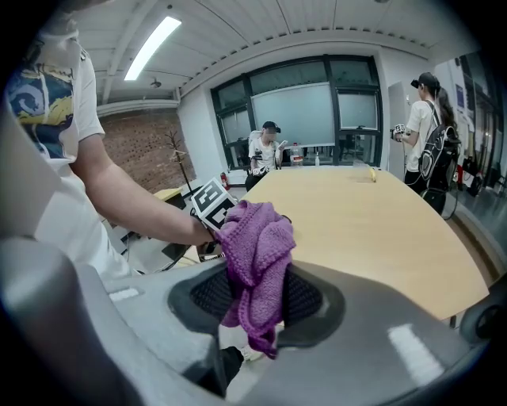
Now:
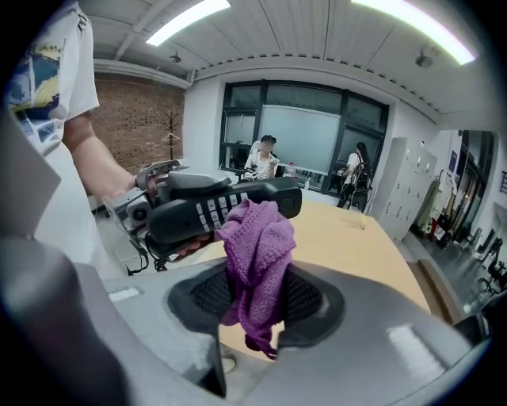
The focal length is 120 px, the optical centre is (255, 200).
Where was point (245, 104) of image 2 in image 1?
[235, 102]
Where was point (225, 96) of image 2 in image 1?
[214, 101]
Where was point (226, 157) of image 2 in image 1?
[233, 157]
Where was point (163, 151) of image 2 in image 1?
[174, 168]
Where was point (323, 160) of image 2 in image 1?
[326, 131]
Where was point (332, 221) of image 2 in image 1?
[339, 181]
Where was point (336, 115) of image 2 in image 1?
[324, 82]
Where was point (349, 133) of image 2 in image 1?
[344, 96]
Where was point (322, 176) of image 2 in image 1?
[330, 148]
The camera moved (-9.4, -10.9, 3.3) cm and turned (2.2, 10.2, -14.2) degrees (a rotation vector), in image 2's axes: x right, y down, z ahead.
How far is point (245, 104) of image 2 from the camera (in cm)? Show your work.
In image 1: (235, 102)
Lens distortion: too large to triangulate
Estimated depth ≈ 231.3 cm
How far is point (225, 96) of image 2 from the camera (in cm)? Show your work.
In image 1: (214, 101)
Lens distortion: too large to triangulate
Estimated depth ≈ 225.0 cm
